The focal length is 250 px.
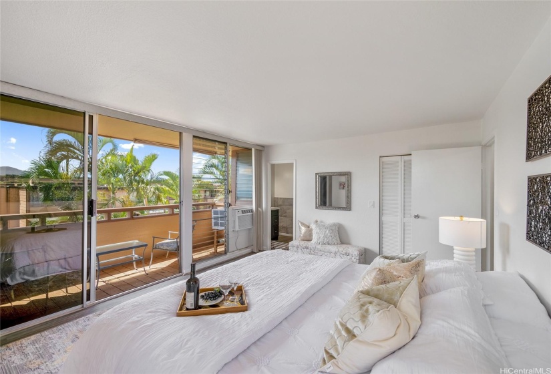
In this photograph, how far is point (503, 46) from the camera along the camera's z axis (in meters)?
1.70

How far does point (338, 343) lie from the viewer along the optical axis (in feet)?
3.81

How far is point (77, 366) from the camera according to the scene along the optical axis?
1.42m

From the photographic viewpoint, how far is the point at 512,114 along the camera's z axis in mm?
2023

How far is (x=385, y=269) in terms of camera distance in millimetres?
1662

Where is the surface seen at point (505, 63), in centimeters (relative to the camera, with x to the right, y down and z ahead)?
(179, -97, 192)

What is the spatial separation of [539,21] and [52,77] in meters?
3.62

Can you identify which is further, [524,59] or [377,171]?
[377,171]

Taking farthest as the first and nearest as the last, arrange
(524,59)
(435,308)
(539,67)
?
(524,59) → (539,67) → (435,308)

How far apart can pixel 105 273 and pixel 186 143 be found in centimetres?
264

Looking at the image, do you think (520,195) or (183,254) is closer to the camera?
(520,195)

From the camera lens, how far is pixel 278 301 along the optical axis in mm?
1729

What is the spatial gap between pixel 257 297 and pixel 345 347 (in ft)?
2.84

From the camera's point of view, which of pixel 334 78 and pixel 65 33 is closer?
pixel 65 33

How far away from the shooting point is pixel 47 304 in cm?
266

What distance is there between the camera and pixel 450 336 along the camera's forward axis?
3.28 ft

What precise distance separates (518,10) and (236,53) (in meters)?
1.67

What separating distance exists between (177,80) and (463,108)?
131 inches

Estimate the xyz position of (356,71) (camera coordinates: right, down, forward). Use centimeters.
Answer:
(68, -97, 208)

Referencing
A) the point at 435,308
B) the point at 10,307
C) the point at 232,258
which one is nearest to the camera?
the point at 435,308

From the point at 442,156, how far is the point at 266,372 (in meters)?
3.80

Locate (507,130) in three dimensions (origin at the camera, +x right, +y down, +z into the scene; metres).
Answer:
(2.00, -0.49, 2.12)

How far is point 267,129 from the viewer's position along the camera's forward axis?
4.09 m
